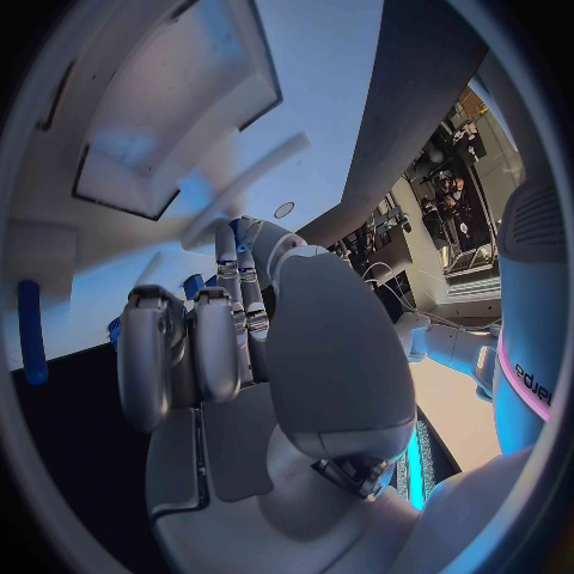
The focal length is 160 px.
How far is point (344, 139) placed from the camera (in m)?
0.109

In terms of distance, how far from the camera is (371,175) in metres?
0.209

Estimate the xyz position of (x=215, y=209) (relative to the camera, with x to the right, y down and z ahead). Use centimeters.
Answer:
(-4.7, -4.3, 10.3)

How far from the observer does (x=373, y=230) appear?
133.2 centimetres

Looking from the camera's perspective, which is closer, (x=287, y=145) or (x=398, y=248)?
(x=287, y=145)

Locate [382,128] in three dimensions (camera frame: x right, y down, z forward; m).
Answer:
(0.099, -0.126, 0.113)

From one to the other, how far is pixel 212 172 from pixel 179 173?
3.2 cm

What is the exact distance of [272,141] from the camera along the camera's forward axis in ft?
0.268

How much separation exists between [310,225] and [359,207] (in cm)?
16.8

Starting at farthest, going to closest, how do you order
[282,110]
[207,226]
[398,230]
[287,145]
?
[398,230] > [207,226] > [287,145] > [282,110]

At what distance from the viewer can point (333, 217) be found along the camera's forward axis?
0.305m

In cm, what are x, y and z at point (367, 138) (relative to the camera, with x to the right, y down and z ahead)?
(8.4, -11.7, 12.1)

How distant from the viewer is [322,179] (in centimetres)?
15.3

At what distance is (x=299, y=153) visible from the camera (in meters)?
0.096

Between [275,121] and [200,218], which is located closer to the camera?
[275,121]

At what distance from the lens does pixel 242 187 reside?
0.320ft

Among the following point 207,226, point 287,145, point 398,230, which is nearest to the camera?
point 287,145

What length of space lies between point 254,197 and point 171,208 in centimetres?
5.9

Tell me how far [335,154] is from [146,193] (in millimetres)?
144

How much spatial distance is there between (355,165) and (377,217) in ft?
4.841

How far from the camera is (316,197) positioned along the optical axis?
0.603ft

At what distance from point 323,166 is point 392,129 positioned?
9.6 centimetres

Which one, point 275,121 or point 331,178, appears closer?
point 275,121
